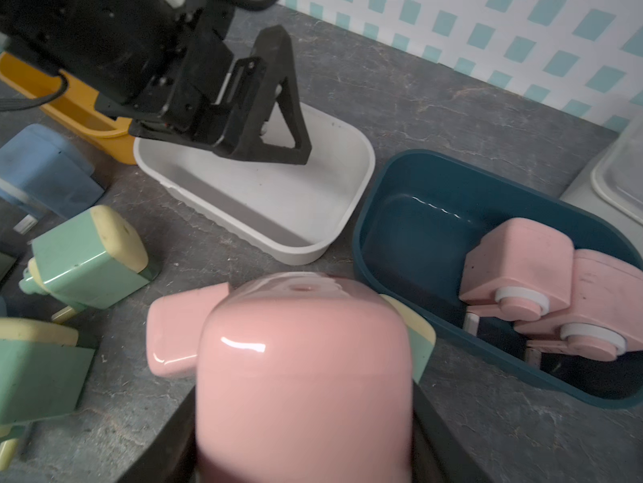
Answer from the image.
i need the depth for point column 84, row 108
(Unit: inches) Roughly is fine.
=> 14
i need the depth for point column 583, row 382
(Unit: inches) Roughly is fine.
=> 10
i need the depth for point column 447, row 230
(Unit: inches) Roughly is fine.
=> 13
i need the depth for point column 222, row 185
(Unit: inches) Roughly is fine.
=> 13
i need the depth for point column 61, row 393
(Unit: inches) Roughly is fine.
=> 8
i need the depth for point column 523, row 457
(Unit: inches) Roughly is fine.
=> 10
